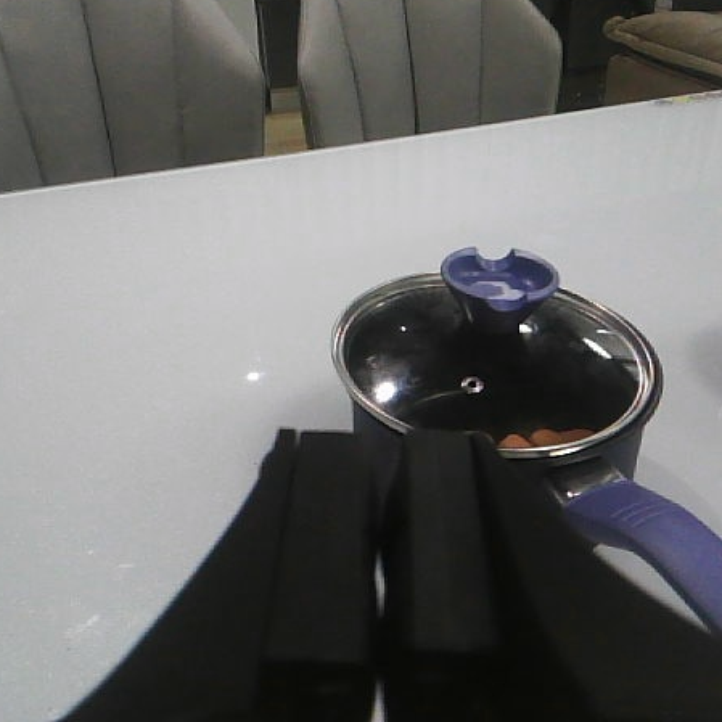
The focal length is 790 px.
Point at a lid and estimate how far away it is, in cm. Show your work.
Location: (566, 380)
Endpoints: (334, 349), (658, 386)
Span in pixels = sqrt((658 - 334)^2 + (386 - 349)^2) = 326 px
Actual span ≈ 16.7 cm
Depth = focal length * actual span / span in pixels = 790 * 16.7 / 326 = 40.5 cm
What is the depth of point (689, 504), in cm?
45.1
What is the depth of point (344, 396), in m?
0.541
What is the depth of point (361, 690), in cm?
7.9
